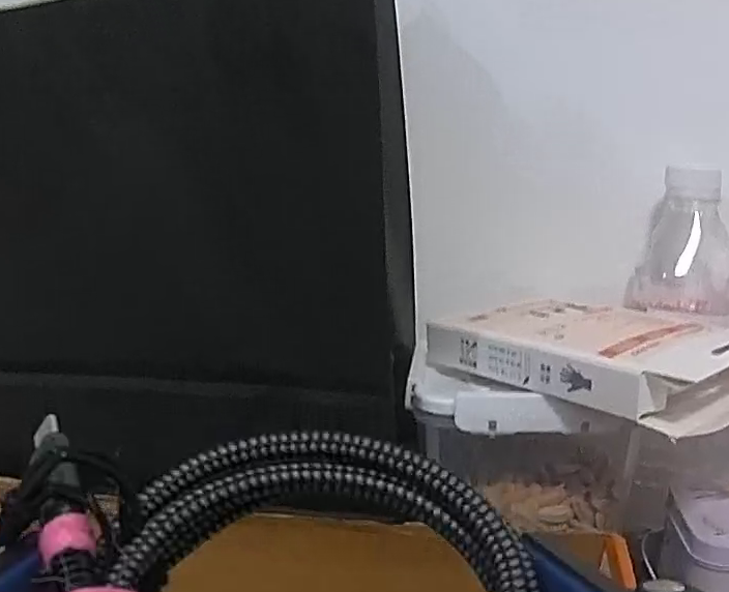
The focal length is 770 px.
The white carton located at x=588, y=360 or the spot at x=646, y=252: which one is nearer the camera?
The white carton located at x=588, y=360.
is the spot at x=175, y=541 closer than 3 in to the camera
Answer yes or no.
No.
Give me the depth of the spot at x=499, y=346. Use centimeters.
35.2 cm.
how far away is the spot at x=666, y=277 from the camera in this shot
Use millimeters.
402 mm.
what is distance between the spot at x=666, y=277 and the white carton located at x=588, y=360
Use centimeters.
12.3 cm.
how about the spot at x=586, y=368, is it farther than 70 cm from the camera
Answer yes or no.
No.
